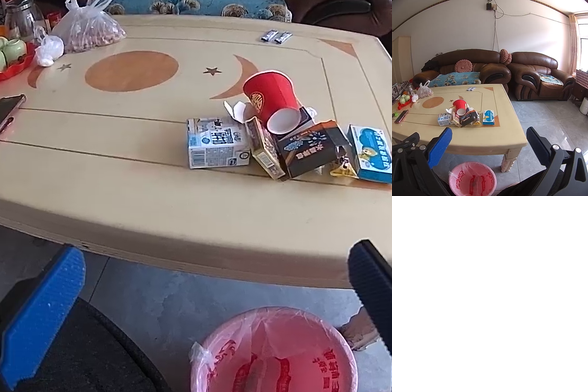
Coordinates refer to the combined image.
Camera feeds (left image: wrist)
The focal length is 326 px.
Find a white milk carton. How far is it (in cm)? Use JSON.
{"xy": [217, 143], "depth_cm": 43.2}
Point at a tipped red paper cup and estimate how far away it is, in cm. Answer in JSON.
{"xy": [270, 98], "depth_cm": 45.3}
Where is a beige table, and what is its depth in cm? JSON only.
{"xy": [122, 196], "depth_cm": 41.8}
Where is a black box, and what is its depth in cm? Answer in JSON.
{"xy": [310, 148], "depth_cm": 42.2}
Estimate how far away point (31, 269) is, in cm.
80.4
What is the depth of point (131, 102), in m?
0.584
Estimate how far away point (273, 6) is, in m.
1.245
